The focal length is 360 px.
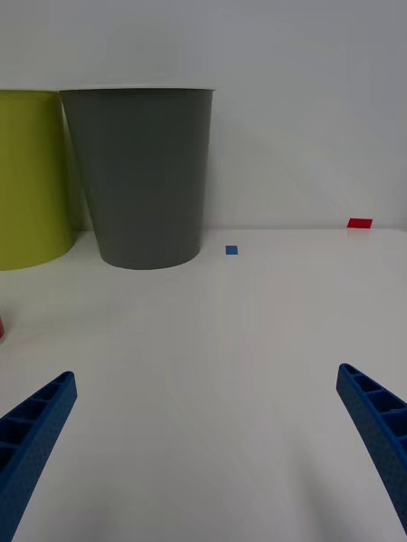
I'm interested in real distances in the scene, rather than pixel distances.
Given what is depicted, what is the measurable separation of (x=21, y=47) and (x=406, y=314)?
2.107ft

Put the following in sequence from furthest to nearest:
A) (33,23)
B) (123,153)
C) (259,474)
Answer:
1. (33,23)
2. (123,153)
3. (259,474)

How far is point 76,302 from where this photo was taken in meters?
0.422

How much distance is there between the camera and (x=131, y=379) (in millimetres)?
301

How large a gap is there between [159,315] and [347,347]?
0.643 feet

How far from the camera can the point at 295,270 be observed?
0.504 meters

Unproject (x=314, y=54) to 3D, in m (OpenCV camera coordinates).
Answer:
(0.171, -0.332, 0.545)

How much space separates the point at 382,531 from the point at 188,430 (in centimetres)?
12.9

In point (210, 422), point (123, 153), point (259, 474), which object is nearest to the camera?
point (259, 474)

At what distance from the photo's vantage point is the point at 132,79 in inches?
21.83

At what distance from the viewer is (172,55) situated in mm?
541

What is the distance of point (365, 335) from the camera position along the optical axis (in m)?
0.359

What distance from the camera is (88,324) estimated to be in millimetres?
379

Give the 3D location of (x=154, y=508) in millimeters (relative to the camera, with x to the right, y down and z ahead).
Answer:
(-28, 137, 202)

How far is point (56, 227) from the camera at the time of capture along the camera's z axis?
53.0cm

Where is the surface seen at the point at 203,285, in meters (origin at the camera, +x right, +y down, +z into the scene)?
(0.000, 0.019, 0.459)

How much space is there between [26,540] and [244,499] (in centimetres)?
12.1

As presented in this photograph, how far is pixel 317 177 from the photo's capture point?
634mm

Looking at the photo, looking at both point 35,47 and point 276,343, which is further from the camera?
point 35,47

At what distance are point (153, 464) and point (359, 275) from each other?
1.254ft

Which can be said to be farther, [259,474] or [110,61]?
[110,61]

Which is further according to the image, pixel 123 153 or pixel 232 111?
pixel 232 111

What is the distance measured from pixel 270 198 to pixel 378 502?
0.518 meters
